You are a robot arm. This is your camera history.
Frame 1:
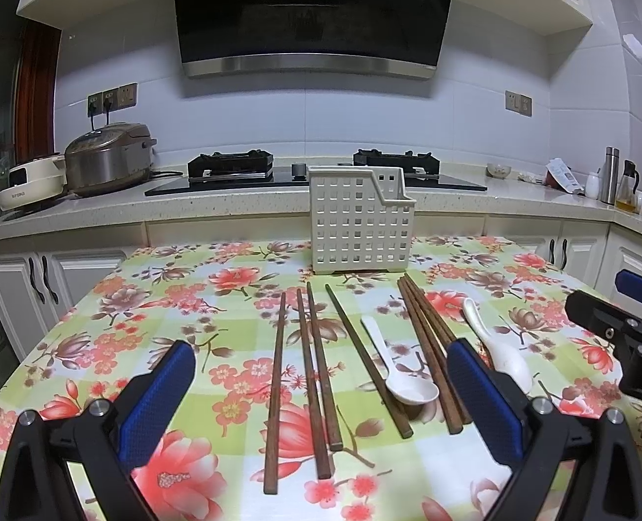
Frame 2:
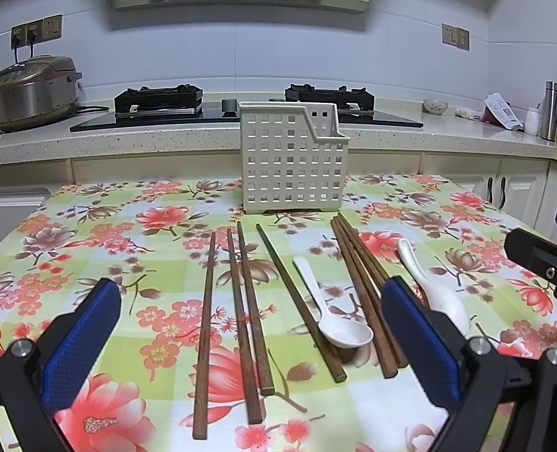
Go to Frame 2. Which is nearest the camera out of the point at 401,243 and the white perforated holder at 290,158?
The point at 401,243
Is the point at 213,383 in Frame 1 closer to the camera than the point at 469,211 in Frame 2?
Yes
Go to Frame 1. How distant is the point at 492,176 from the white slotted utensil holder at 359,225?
105.2 cm
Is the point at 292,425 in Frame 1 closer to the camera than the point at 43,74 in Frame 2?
Yes
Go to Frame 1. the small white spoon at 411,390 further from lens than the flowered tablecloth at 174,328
No
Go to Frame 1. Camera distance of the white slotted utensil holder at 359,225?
41.1 cm
